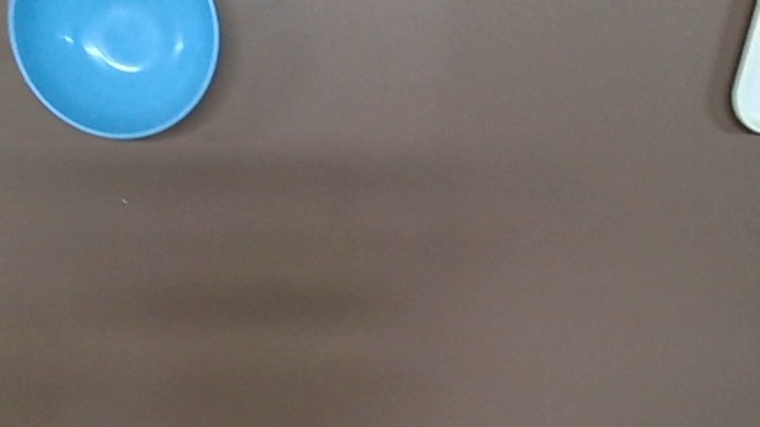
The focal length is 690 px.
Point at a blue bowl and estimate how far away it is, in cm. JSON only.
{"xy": [113, 14], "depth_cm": 47.8}
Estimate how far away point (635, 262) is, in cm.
56.2
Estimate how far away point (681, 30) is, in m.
0.50
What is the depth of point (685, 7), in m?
0.49
